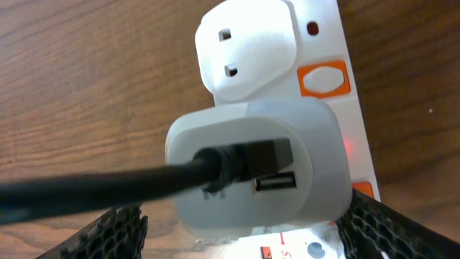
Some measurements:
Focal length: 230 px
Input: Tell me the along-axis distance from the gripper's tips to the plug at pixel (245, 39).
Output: 1.7 inches
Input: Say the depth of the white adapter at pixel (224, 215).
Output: 3.2 inches
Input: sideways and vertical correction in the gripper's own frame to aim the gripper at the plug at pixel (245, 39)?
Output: 0.3 inches right, then 2.5 inches up
